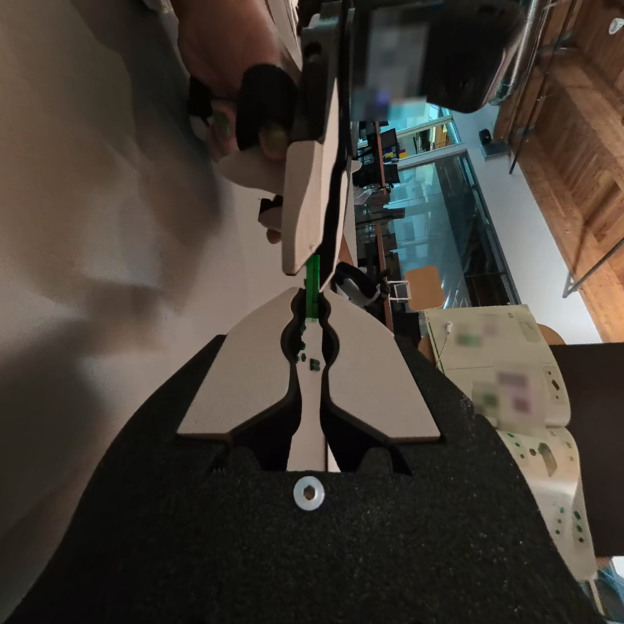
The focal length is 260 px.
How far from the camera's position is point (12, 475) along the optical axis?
0.08 metres

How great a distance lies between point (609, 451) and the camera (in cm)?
38.0

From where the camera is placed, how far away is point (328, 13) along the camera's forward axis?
0.395 ft

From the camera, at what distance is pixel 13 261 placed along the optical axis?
9.0 centimetres

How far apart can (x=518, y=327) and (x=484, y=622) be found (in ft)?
1.65

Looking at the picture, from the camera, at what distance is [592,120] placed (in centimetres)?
297.2

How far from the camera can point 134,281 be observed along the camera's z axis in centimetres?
13.1

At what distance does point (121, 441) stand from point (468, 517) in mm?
74

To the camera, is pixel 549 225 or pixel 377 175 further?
pixel 549 225

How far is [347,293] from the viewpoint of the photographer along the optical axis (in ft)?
1.88

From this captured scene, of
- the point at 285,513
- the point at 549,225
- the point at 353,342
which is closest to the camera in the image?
the point at 285,513

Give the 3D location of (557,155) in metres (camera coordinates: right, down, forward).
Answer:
(3.796, -2.414, 4.047)

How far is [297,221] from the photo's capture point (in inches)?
4.49

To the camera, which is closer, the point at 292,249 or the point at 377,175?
the point at 292,249

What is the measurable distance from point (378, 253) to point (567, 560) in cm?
196.2

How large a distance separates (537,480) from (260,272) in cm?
44.6

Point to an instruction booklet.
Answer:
(500,388)

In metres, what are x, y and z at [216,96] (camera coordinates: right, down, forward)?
(-0.059, -0.134, 0.163)
